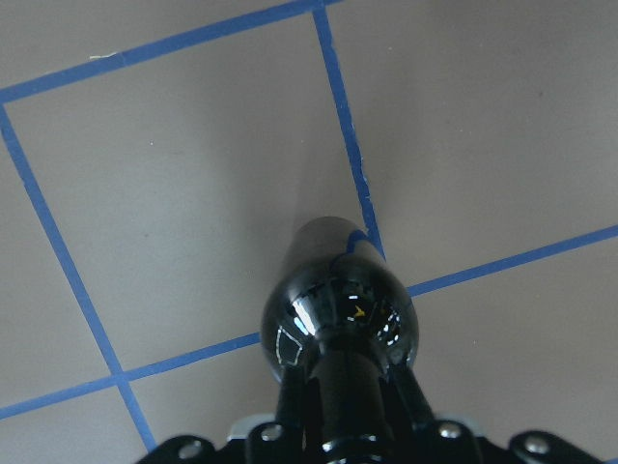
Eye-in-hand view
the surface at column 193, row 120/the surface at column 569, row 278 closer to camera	The surface at column 193, row 120
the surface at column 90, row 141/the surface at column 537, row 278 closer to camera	The surface at column 90, row 141
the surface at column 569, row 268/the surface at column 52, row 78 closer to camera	The surface at column 52, row 78
